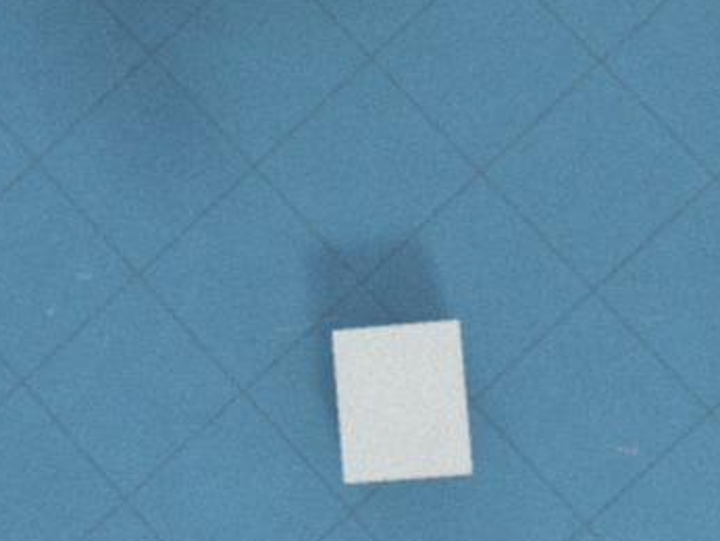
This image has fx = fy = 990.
**Tell me which of point [211, 267] and the block at pixel [402, 402] is more distant from the lens.**
point [211, 267]

**What's the distance from my viewpoint to point [433, 514]?**
27.0 centimetres

**So how far away from us is point [346, 94] in this picture?**
28.9 centimetres

**How far does the camera sit from point [198, 215]?**
28.7 centimetres

**Can you tell how far point [479, 400] is from the camera?**
27.4 centimetres

**Tell me the distance from the camera to point [292, 504].**
27.3 centimetres

